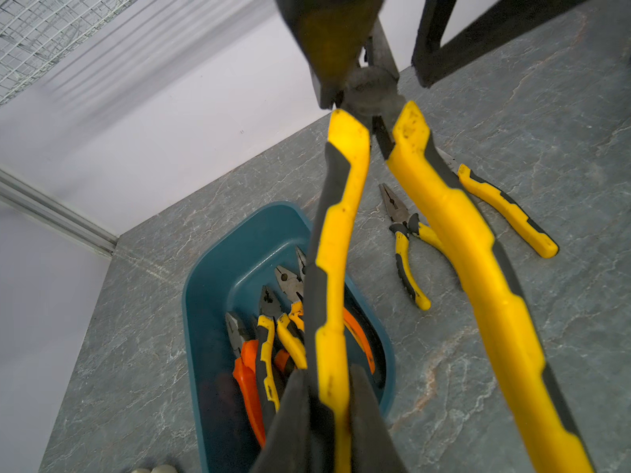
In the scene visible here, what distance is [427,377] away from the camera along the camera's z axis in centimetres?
22.3

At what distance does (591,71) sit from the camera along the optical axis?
301mm

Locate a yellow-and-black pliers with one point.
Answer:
(466, 254)

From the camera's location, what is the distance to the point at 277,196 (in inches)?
16.97

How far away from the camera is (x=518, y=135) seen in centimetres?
29.9

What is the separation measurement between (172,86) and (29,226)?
0.373 meters

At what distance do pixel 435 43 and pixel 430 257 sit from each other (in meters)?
0.215

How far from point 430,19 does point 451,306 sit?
22.1 cm

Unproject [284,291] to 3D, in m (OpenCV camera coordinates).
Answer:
(-0.034, 0.059, 0.308)

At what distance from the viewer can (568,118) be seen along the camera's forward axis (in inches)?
11.14

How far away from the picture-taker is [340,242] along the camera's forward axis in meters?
0.073

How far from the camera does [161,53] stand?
408mm

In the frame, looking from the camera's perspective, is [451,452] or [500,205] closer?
[451,452]

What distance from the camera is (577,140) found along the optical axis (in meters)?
0.267

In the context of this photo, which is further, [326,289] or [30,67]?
[30,67]

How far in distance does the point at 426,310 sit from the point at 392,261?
6.2 centimetres

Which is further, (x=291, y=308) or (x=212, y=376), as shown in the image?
(x=291, y=308)

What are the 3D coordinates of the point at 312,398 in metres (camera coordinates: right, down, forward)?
(-0.001, 0.038, 0.067)
